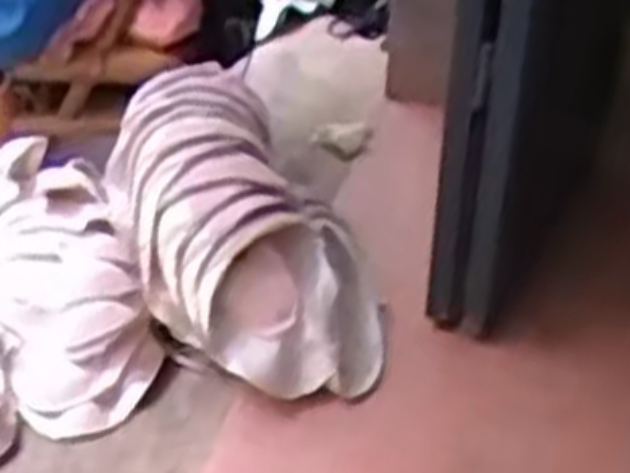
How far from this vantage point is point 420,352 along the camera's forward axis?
164.5cm

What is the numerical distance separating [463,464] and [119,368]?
16.32 inches

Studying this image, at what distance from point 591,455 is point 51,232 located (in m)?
0.706

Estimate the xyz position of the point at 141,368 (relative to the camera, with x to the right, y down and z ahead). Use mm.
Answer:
(-203, 156, 1534)

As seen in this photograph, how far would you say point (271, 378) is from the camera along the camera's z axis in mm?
1479

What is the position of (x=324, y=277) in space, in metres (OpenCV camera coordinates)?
(0.012, 0.051, 1.578)

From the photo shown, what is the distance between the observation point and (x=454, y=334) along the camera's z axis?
1629 mm

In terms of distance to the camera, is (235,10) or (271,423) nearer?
(271,423)

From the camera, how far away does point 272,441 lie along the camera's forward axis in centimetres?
144.1

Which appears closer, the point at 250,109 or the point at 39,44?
the point at 250,109

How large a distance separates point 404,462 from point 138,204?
44.0 centimetres

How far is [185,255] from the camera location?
4.798 feet

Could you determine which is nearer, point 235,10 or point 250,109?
point 250,109

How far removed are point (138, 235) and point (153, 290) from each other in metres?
0.080

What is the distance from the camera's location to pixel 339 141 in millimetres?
2236

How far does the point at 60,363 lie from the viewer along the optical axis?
4.983 feet

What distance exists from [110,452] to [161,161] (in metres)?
0.348

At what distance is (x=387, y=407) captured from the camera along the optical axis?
1.521 m

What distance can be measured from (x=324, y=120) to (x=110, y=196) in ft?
2.360

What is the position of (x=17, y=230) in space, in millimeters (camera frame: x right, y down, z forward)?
(-365, -6, 1626)

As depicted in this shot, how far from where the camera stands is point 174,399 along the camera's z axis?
1.541m
